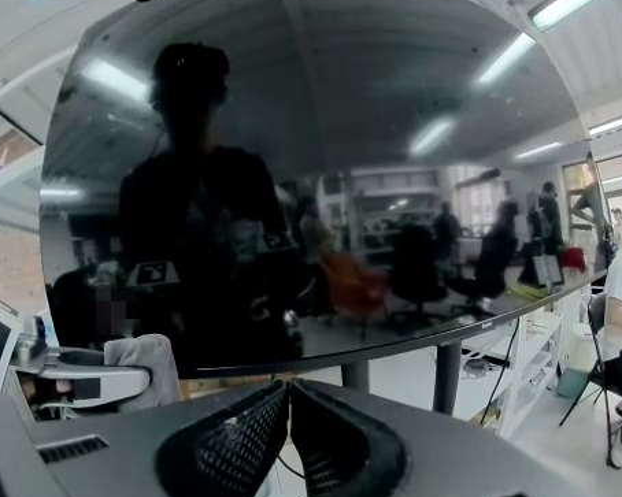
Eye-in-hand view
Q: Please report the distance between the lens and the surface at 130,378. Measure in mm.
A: 120
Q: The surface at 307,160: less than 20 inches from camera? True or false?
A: true
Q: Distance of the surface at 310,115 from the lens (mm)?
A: 216
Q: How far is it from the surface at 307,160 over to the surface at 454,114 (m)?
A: 0.217
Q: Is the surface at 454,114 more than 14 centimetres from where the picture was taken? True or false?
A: true
